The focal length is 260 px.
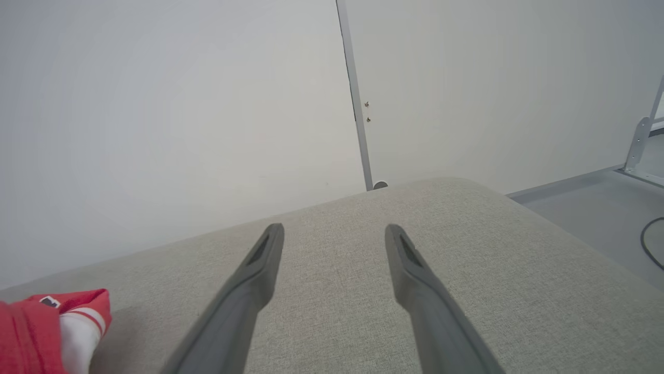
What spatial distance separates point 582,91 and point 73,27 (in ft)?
4.027

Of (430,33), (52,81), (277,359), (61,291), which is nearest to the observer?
(277,359)

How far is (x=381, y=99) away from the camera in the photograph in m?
0.644

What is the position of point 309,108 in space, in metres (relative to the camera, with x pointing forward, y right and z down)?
(0.571, -0.051, -0.175)

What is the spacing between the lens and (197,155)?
567 millimetres

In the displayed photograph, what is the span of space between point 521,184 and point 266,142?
2.623 ft

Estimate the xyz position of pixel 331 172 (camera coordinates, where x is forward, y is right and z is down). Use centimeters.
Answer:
(64.1, -0.1, -3.7)

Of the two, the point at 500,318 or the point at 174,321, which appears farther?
the point at 174,321

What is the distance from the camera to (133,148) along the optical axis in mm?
535

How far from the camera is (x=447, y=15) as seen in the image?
58.1 cm

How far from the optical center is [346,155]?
630 millimetres

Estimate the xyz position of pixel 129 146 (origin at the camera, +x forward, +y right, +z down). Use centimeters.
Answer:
(53.2, -42.8, -8.7)

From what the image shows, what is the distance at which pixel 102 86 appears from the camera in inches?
18.83

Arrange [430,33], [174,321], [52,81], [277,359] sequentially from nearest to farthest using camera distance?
[277,359], [174,321], [52,81], [430,33]

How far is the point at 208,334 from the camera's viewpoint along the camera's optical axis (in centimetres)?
6.4

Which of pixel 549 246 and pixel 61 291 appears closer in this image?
pixel 549 246

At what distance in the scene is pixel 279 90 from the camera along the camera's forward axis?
54.5 centimetres

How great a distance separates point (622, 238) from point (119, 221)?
4.338ft

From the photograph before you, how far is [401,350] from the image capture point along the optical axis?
0.681 ft

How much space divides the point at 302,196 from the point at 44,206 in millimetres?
581

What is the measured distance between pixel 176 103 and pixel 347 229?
43.8cm

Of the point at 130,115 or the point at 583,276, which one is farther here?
the point at 130,115

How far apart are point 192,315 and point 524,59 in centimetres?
88.8
